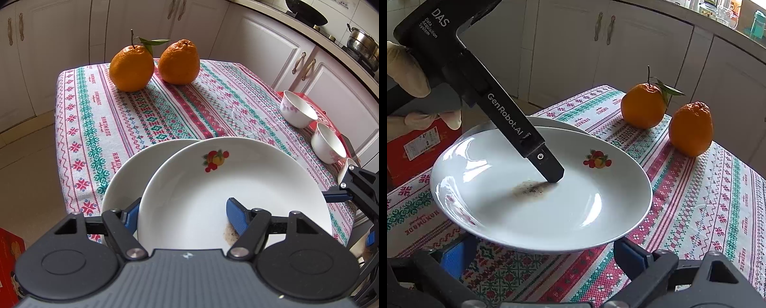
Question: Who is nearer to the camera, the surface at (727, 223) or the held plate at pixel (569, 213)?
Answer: held plate at pixel (569, 213)

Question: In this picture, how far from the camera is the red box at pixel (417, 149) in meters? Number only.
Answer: 0.662

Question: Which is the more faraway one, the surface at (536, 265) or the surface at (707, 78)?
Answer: surface at (707, 78)

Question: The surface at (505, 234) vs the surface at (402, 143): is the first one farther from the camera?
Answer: No

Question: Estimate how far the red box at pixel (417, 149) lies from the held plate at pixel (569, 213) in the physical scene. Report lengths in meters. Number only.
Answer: 0.714

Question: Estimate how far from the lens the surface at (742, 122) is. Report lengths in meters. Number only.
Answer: 0.859

